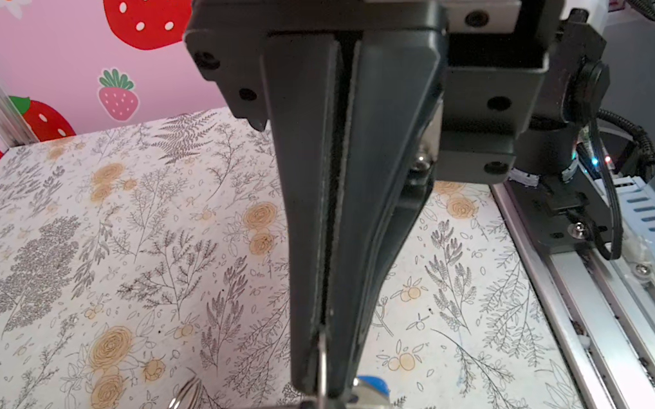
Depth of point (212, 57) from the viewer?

The camera is 12.2 cm from point (212, 57).

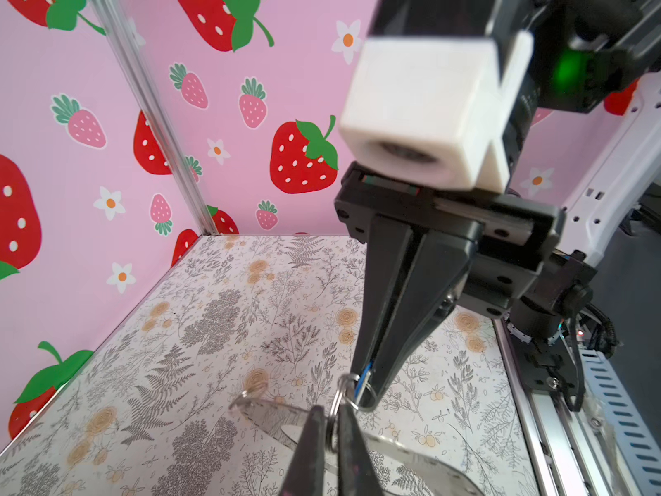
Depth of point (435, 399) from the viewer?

The camera is 37.2 cm from point (435, 399).

